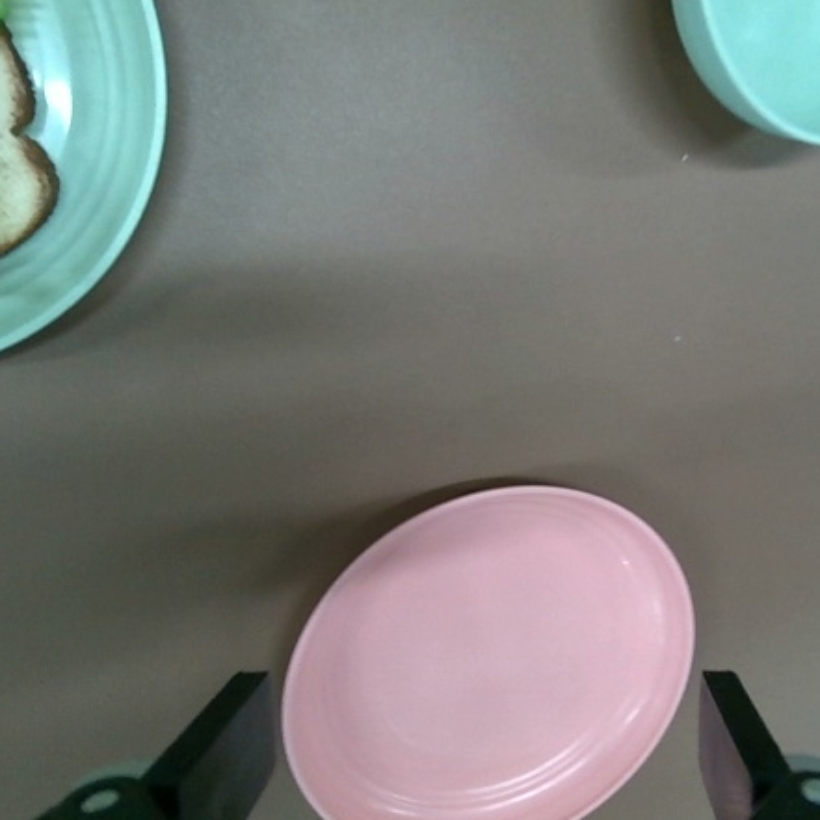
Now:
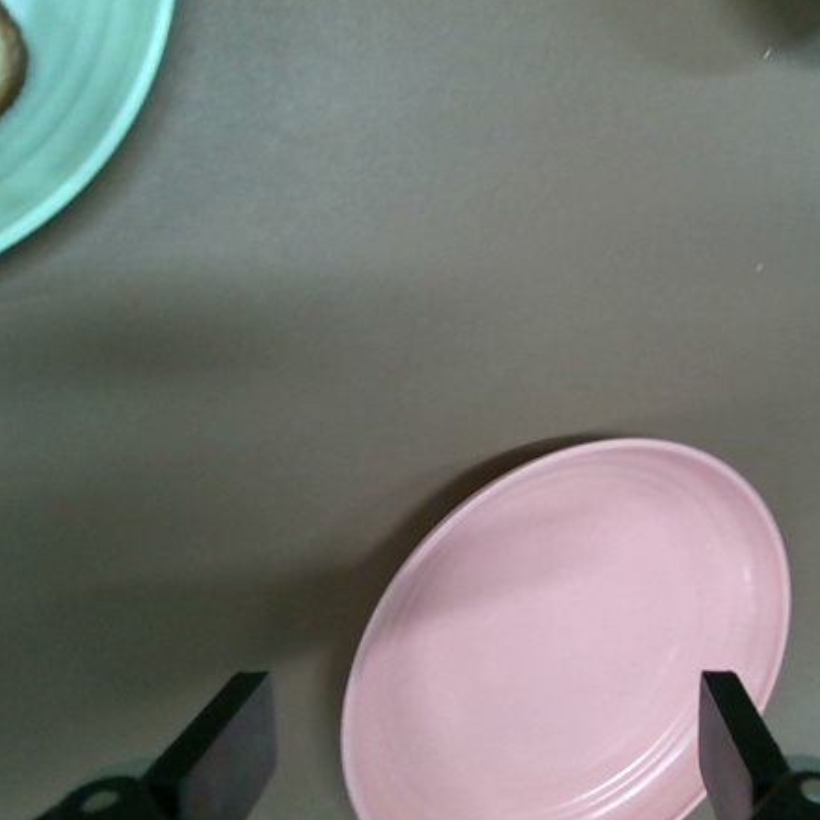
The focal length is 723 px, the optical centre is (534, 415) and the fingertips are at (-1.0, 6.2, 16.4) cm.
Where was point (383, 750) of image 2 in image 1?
[323, 720]
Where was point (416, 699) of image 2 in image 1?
[355, 680]
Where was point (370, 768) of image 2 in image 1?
[308, 735]
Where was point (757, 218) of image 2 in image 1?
[675, 297]
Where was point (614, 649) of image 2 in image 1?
[536, 658]
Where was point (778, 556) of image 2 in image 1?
[683, 596]
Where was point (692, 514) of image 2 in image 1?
[608, 551]
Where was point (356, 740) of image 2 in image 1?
[296, 710]
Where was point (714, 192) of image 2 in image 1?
[635, 275]
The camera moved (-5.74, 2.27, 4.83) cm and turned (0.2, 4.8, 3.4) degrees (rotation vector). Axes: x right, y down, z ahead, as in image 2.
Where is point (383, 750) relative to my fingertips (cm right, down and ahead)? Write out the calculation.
In image 1: (323, 720)
Lens distortion: small
Without the rotation = (323, 720) rotated by (-0.2, -4.8, -3.4) degrees = (274, 746)
Parallax in x = 274 - 383 = -109 px
Pixels from centre = 274 - 534 = -260 px
Depth = (focal length * move right - pixels from centre * move ahead) / parallax = (723 * (-5.74) - (-260) * 4.83) / (-109) = (-4150.02 - (-1255.8)) / (-109) = -2894.22 / (-109) = 26.6 cm
Right of the camera = (x - centre x) * depth / focal length = (383 - 534) * 26.6 / 723 = -5.6 cm
Down from the camera = (y - centre y) * depth / focal length = (750 - 415) * 26.6 / 723 = 12.3 cm
From the fingertips = (right, down, depth) - fingertips = (-5.6, 12.3, 26.6) - (-1.0, 6.2, 16.4) = (-4.6, 6.1, 10.2) cm
Between the fingers? no
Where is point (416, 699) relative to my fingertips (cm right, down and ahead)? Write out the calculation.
In image 1: (355, 680)
Lens distortion: small
Without the rotation = (355, 680) rotated by (-0.2, -4.8, -3.4) degrees = (306, 701)
Parallax in x = 306 - 416 = -110 px
Pixels from centre = 306 - 534 = -228 px
Depth = (focal length * move right - pixels from centre * move ahead) / parallax = (723 * (-5.74) - (-228) * 4.83) / (-110) = (-4150.02 - (-1101.24)) / (-110) = -3048.78 / (-110) = 27.7 cm
Right of the camera = (x - centre x) * depth / focal length = (416 - 534) * 27.7 / 723 = -4.5 cm
Down from the camera = (y - centre y) * depth / focal length = (699 - 415) * 27.7 / 723 = 10.9 cm
From the fingertips = (right, down, depth) - fingertips = (-4.5, 10.9, 27.7) - (-1.0, 6.2, 16.4) = (-3.5, 4.7, 11.3) cm
Between the fingers? no
